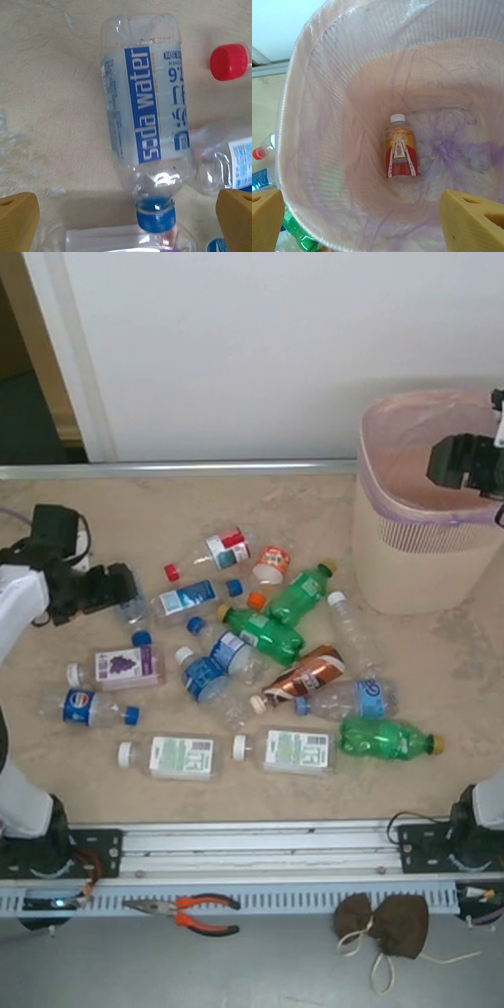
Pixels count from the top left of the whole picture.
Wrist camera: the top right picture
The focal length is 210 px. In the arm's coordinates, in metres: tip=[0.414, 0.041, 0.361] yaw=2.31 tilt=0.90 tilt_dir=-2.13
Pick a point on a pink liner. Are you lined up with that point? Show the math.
Pink liner: pixel (335, 130)
Going straight down, the gripper lands at: (418, 205)
Error right in the image ≈ -0.080 m
Error up in the image ≈ 0.087 m
Image right, in the arm's axes = (cos(yaw), sin(yaw)) = (cos(2.31), sin(2.31)) = (-0.674, 0.739)
Image up, in the arm's axes = (-sin(yaw), cos(yaw)) = (-0.739, -0.674)
Move = error right * image right + error up * image up = -0.080 * (-0.674, 0.739) + 0.087 * (-0.739, -0.674) = (-0.010, -0.118) m
Goal = tip + move = (0.414, 0.041) + (-0.010, -0.118) = (0.404, -0.077) m
Length of the move = sqrt((-0.010)^2 + (-0.118)^2) = 0.118 m
Lined up (within 0.02 m)? 0.118 >= 0.02, so no
